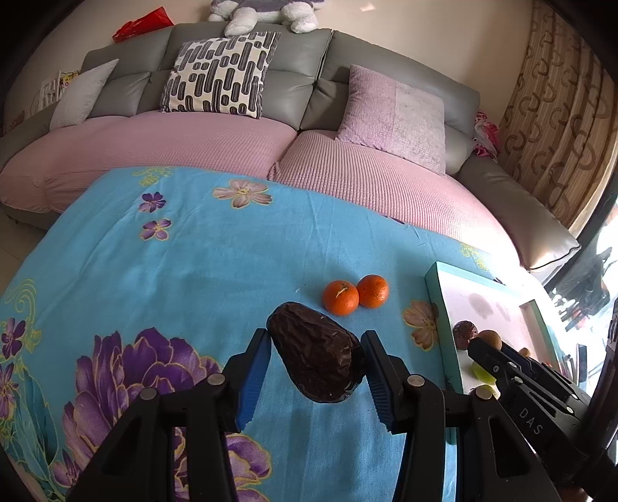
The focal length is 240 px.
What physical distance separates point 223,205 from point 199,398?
0.927 feet

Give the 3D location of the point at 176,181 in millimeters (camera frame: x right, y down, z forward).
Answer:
(-211, -141, 303)

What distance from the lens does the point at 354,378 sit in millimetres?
97

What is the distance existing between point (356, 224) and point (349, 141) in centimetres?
45.5

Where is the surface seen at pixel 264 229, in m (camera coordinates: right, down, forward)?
(-0.061, -0.054, 0.287)

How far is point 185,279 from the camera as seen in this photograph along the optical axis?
21.0cm

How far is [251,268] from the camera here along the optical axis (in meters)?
0.243

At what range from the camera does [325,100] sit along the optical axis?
73.6cm

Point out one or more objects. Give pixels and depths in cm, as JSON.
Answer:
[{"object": "large date", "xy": [315, 351], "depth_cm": 9.9}]

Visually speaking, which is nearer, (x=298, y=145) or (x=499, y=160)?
(x=298, y=145)

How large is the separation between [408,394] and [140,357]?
0.625 feet

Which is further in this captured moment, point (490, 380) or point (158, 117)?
point (158, 117)

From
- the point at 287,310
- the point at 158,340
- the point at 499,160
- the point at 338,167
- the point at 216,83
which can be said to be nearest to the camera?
the point at 287,310

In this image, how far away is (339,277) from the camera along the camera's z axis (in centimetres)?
26.9

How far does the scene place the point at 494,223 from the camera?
56.1 centimetres

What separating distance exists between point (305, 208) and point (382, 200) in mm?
195

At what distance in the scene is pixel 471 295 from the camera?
0.312 metres

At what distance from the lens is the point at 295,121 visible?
78.9 cm
